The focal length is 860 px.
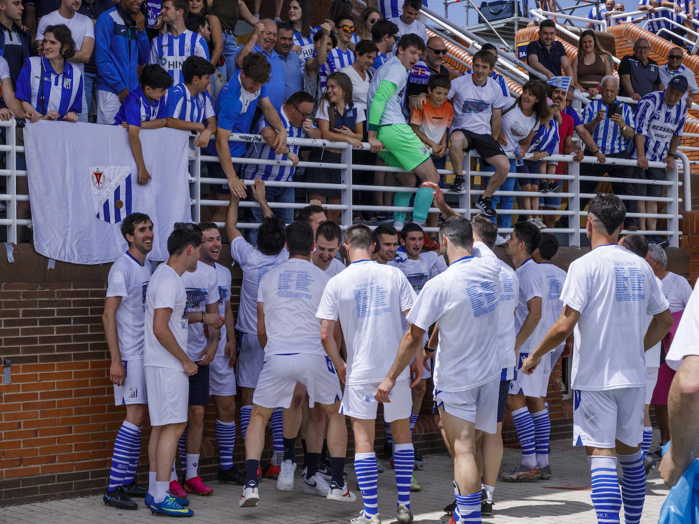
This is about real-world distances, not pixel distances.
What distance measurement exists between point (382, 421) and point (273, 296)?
2667 millimetres

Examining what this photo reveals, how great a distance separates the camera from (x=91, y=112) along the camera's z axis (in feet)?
29.4

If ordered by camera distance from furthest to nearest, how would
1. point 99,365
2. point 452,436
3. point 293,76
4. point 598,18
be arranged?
point 598,18 > point 293,76 > point 99,365 > point 452,436

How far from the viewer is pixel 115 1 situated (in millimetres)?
9444

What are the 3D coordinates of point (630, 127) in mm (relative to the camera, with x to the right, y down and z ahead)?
(4033, -1938, 12311)

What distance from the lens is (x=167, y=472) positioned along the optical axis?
22.8 feet

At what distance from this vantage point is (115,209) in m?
7.84

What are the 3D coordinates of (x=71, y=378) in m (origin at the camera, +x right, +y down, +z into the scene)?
(-2.45, 1.02, 7.50)

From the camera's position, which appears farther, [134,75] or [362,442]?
[134,75]

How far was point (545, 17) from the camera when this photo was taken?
18.7 m

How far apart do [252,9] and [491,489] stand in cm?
1016

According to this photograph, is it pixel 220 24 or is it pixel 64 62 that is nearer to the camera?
pixel 64 62

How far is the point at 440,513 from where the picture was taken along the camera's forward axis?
23.5ft

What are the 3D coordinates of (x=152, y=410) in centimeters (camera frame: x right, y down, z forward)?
(-161, 122, 698)

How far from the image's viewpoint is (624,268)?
591 centimetres

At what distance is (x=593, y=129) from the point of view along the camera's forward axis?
12215 millimetres

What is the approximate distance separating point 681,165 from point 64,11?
906 centimetres

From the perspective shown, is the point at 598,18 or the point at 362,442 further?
the point at 598,18

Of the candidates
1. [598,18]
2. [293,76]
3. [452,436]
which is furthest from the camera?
[598,18]

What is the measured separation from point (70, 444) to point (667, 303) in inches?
200

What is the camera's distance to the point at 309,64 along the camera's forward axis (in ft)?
34.5

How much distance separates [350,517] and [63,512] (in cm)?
234

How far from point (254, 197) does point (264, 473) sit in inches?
108
